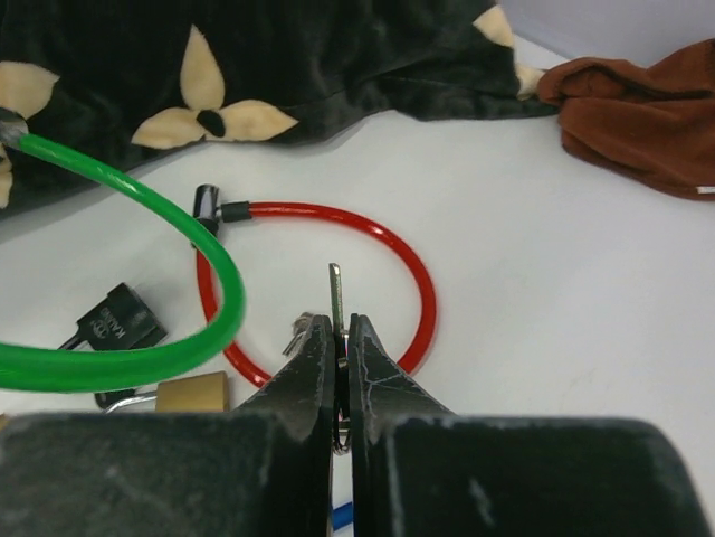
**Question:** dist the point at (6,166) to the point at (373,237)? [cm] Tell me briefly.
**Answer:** The point at (373,237) lies at a distance from the point at (6,166) of about 32.4 cm.

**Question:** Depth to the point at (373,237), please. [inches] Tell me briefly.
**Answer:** The depth of the point at (373,237) is 16.7 in.

